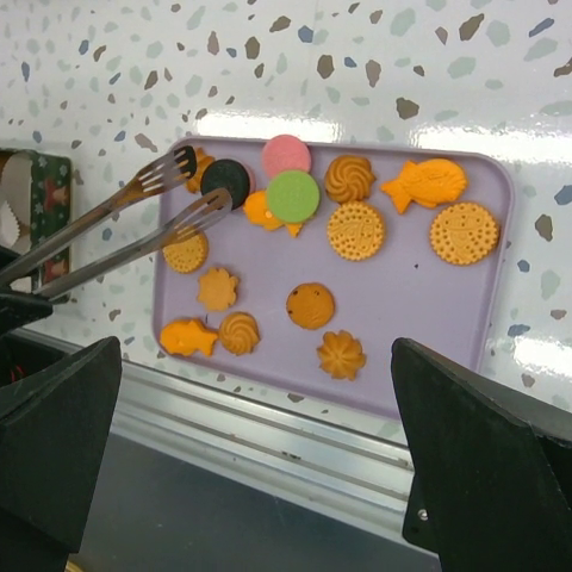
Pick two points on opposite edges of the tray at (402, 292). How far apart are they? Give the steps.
Real span ~ 25.1 cm
Endpoints: (208, 238), (492, 298)
Apparent span = sqrt((492 - 208)**2 + (298 - 238)**2) = 290 px
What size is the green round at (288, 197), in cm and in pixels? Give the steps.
Real span ~ 4.5 cm
Endpoints: (266, 197), (319, 197)
Apparent span = 319 - 266 = 53 px
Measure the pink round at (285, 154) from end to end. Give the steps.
Real span ~ 4.3 cm
Endpoints: (261, 158), (309, 151)
Apparent span = sqrt((309 - 261)**2 + (158 - 151)**2) = 49 px
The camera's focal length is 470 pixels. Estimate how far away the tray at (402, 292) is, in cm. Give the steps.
Depth = focal length * real span / apparent span = 470 * 25.1 / 290 = 40.7 cm
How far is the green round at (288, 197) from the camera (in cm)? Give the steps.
Depth = focal length * real span / apparent span = 470 * 4.5 / 53 = 39.9 cm
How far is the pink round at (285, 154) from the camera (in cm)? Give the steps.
Depth = focal length * real span / apparent span = 470 * 4.3 / 49 = 41.2 cm
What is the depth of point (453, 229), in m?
0.351
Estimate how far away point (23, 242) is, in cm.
51.9
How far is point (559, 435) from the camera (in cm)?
7.1
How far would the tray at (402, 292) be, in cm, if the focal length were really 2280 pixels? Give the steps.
Depth = focal length * real span / apparent span = 2280 * 25.1 / 290 = 197.3 cm
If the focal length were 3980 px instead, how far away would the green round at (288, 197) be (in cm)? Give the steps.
Depth = focal length * real span / apparent span = 3980 * 4.5 / 53 = 337.9 cm
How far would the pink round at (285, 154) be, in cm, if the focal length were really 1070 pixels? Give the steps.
Depth = focal length * real span / apparent span = 1070 * 4.3 / 49 = 93.9 cm
